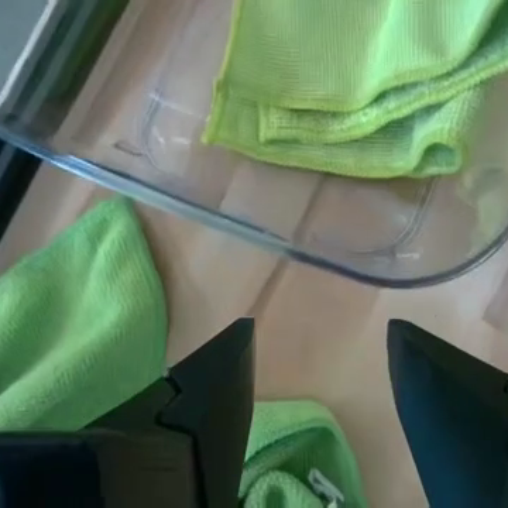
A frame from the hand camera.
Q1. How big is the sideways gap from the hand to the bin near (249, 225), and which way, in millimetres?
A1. I'd say 26 millimetres to the left.

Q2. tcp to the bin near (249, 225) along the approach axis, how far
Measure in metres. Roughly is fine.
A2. 0.12 metres in the pointing direction.

